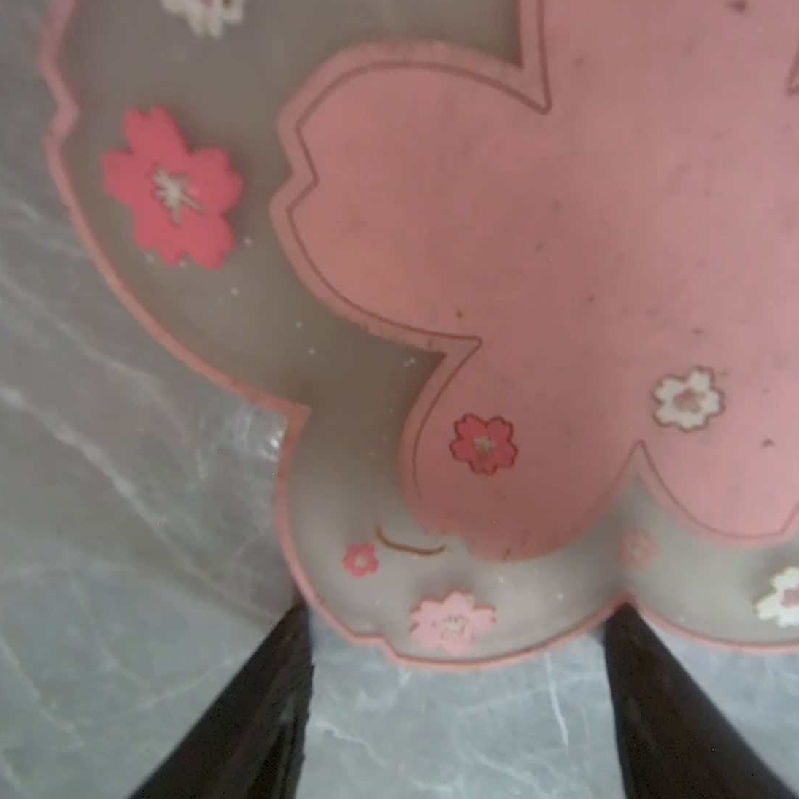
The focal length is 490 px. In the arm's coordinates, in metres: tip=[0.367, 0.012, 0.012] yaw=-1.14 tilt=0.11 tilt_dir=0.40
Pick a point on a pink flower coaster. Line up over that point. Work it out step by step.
Pink flower coaster: at (610, 227)
Going straight down, the gripper lands at: (455, 628)
Gap right in the image ≈ 0.021 m
Gap up in the image ≈ 0.073 m
Image right, in the arm's axes = (cos(yaw), sin(yaw)) = (cos(-1.14), sin(-1.14)) = (0.418, -0.909)
Image up, in the arm's axes = (-sin(yaw), cos(yaw)) = (0.909, 0.418)
Move = gap right × image right + gap up × image up = 0.021 × (0.418, -0.909) + 0.073 × (0.909, 0.418) = (0.075, 0.011) m
New position = tip + move = (0.367, 0.012) + (0.075, 0.011) = (0.442, 0.023) m
Distance to move = √(0.075² + 0.011²) = 0.076 m
Lined up before the move (within 0.02 m)? 0.076 ≥ 0.02, so no
